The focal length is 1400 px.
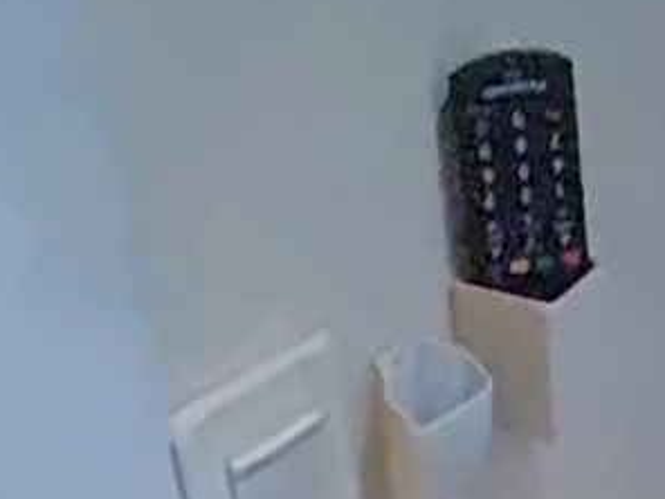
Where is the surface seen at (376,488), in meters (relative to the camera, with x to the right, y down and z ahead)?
(0.018, 0.099, 0.573)

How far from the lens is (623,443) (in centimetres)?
50.9

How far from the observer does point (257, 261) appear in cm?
57.1

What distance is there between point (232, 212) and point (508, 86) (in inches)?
4.75

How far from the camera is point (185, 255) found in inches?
23.32

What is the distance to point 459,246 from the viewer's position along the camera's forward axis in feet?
1.887

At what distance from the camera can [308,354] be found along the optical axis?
0.507 meters

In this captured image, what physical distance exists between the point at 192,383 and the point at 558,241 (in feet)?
0.557

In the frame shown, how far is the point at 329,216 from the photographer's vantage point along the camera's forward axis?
548mm

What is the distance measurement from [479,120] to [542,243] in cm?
6.1

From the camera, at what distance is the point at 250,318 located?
0.586 m

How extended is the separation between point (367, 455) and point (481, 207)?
111 millimetres

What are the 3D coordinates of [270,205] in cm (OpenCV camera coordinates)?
(-2.4, -1.7, 55.7)

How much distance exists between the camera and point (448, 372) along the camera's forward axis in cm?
57.7

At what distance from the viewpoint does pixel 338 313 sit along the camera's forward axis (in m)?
0.568

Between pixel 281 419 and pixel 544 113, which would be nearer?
pixel 281 419

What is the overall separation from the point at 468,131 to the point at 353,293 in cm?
7.9

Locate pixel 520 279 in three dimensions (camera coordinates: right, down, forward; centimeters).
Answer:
(7.9, 1.3, 58.5)

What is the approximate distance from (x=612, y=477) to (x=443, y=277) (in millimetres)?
109
